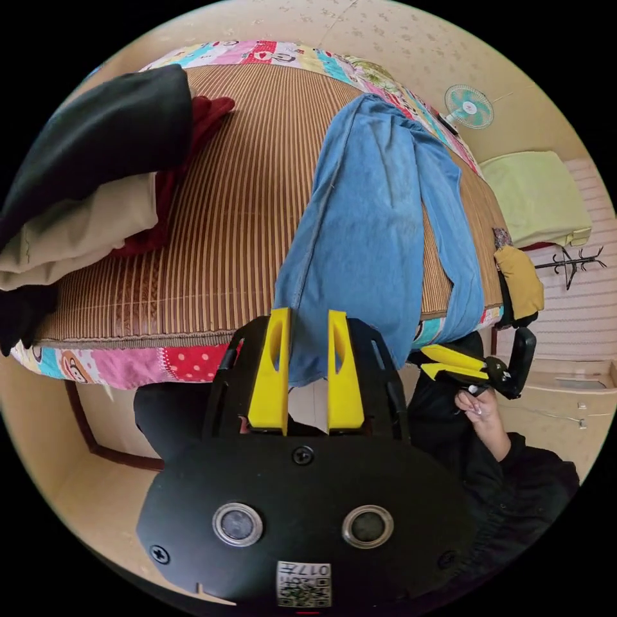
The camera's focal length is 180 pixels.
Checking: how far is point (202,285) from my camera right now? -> Close to 18.8 cm.
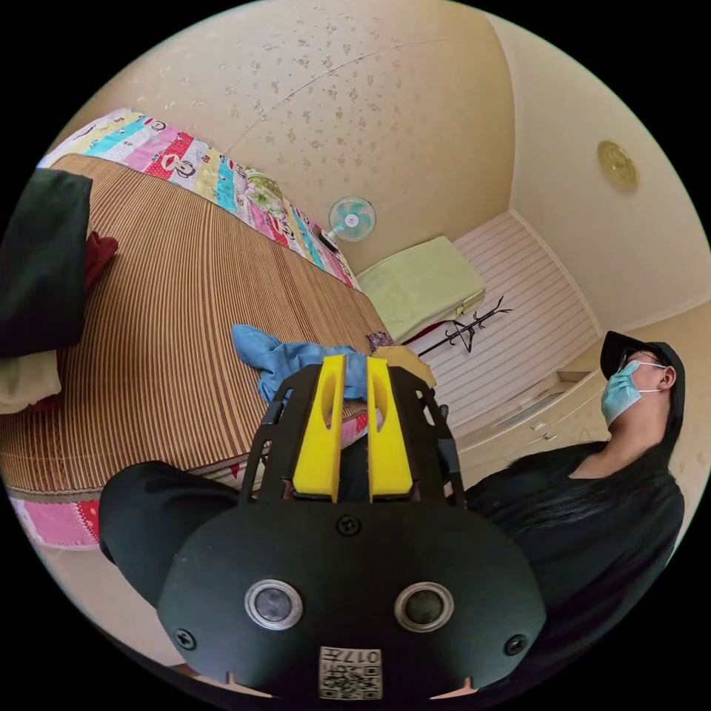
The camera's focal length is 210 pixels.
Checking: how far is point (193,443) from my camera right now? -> Close to 24.6 cm.
